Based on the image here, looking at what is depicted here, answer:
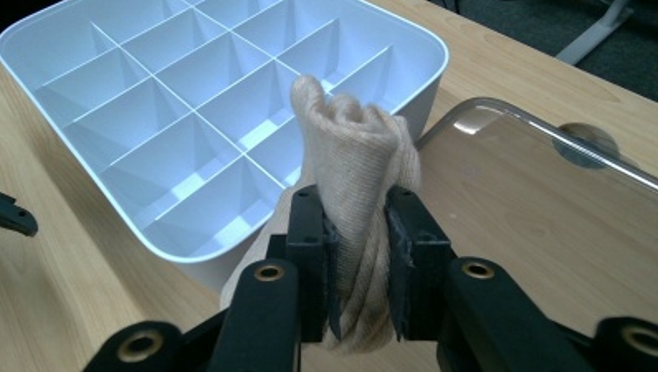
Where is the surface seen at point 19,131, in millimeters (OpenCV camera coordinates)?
(-306, -54, 345)

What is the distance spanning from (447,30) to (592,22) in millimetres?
1432

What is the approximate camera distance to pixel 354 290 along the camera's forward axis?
9.1cm

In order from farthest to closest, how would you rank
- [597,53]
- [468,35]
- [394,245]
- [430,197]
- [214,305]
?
[597,53] > [468,35] > [430,197] > [214,305] > [394,245]

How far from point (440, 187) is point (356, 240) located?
0.208 metres

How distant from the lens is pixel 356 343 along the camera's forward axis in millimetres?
94

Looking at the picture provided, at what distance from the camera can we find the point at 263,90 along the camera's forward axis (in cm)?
30.5

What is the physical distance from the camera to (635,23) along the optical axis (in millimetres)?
1380

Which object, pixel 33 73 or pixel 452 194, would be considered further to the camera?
pixel 33 73

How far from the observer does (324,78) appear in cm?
35.5

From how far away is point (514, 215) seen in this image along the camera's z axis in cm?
26.3

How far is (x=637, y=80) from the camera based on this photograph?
1229 mm

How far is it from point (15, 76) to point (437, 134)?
331mm

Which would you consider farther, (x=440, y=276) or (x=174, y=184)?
(x=174, y=184)

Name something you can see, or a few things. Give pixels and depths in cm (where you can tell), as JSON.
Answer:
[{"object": "clear plastic lid", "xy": [551, 207]}, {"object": "rolled beige knit cloth", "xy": [359, 174], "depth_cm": 8.4}, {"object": "white compartment tray", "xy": [138, 114], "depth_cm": 29.9}]

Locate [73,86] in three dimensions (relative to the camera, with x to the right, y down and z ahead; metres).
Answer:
(-0.224, -0.087, 0.308)

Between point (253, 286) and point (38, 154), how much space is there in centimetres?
37.1

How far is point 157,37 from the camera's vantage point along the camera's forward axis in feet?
1.110
